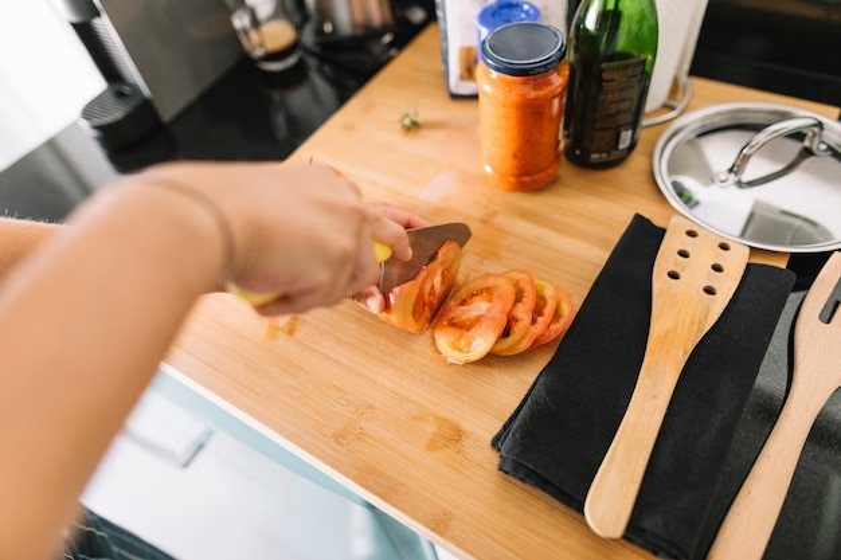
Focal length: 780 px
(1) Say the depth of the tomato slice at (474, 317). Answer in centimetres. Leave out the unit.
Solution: 58.4
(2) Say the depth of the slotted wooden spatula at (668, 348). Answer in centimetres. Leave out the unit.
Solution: 54.8
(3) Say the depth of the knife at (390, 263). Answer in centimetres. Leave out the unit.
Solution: 56.3
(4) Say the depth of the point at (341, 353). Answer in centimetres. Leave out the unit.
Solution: 60.5
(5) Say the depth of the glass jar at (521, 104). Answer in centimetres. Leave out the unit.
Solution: 62.6
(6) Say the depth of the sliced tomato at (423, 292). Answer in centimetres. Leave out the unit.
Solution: 58.5
